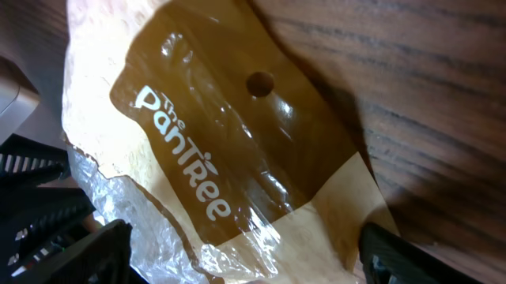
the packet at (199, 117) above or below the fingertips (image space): above
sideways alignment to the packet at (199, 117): 15 mm left
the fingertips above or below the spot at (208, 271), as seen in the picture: above
